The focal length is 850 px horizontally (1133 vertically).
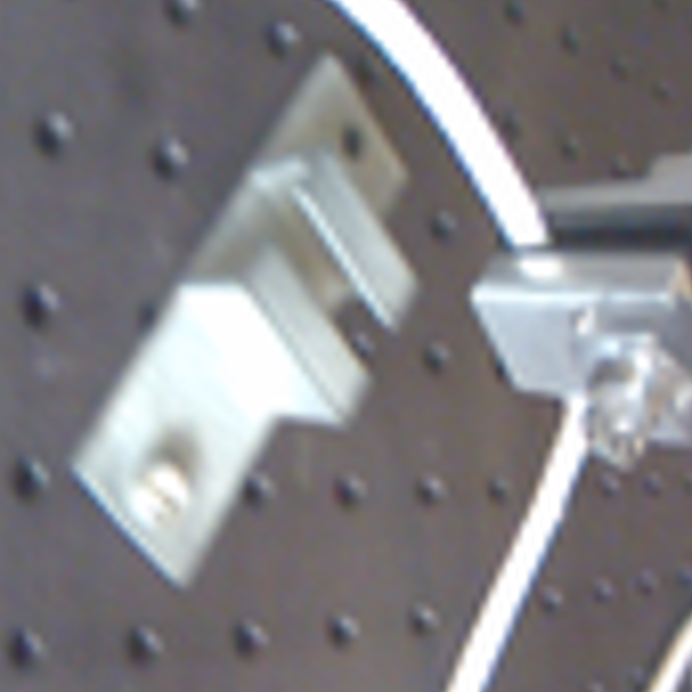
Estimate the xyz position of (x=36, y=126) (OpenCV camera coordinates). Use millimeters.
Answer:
(-59, -31, 154)

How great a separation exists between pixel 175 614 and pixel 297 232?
0.217 ft

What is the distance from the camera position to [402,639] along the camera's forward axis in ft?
0.688

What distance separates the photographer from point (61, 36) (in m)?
0.156

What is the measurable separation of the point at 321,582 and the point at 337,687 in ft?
0.068

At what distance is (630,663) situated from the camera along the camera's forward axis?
10.61 inches

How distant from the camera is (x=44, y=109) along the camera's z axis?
155 mm

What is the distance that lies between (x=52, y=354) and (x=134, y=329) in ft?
0.058

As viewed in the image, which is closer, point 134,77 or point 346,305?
point 134,77

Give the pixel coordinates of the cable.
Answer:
(435,69)

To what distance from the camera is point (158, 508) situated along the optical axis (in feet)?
0.542

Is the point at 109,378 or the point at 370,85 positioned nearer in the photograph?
the point at 109,378

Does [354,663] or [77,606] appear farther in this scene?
[354,663]

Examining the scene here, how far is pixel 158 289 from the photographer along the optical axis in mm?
170

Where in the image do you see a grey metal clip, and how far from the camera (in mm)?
[232,378], 177 mm

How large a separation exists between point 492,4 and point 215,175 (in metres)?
0.095

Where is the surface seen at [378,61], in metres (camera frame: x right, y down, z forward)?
(0.008, -0.052, 0.203)

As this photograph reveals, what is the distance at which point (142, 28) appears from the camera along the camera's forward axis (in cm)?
16.7

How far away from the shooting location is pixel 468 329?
8.72 inches
